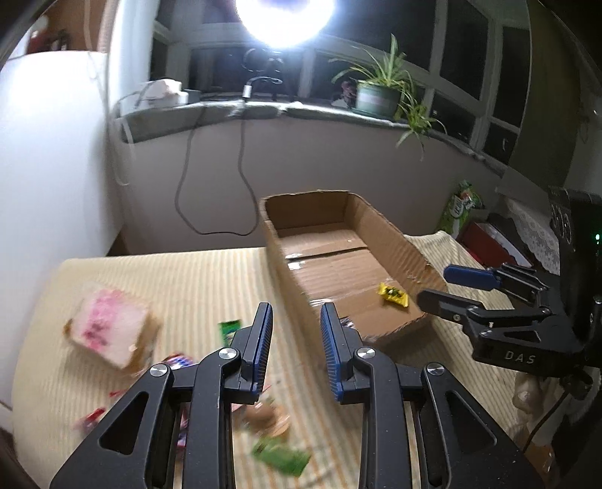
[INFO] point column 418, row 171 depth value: 682 mm
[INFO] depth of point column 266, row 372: 205 mm
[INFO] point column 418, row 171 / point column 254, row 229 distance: 581 mm
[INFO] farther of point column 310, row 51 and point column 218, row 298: point column 310, row 51
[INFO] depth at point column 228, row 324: 238 mm
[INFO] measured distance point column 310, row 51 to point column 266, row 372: 1402 mm
